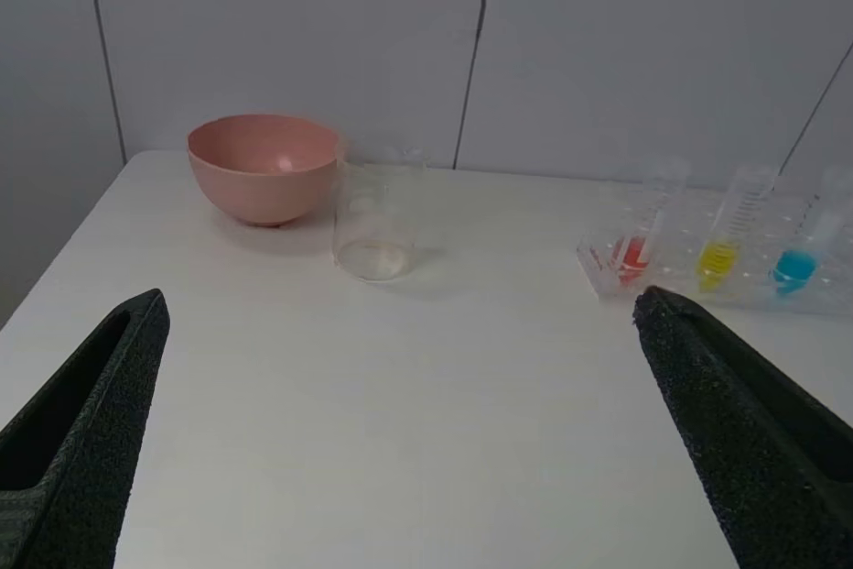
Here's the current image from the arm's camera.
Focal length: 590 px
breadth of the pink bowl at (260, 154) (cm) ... 13
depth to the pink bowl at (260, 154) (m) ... 0.62
